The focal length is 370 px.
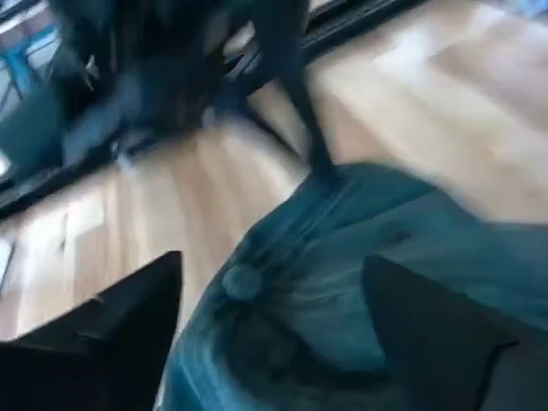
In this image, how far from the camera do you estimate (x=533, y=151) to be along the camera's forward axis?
0.850 ft

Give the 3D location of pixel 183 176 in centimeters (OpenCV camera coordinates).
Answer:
(-8.9, -2.8, 35.6)

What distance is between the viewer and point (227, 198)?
1.048 ft

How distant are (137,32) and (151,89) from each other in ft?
0.067

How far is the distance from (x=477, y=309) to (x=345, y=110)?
0.291 metres

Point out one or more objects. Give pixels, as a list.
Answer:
- top button (243, 281)

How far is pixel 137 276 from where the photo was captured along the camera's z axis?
3.26 inches

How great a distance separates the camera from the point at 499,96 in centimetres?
29.8

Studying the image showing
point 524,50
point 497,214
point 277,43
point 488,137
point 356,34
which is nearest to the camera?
point 277,43

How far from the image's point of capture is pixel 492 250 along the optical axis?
0.696 ft

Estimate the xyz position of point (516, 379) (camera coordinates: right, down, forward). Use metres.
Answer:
(0.037, 0.027, 0.059)

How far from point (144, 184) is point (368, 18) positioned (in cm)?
31.2

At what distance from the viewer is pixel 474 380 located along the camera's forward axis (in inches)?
2.63

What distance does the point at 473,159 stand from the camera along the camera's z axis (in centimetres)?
26.9

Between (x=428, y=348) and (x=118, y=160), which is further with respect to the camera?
(x=118, y=160)

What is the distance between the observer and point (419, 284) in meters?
0.087

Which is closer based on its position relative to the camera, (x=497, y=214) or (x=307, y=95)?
(x=307, y=95)

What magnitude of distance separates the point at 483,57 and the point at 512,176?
13.7 cm
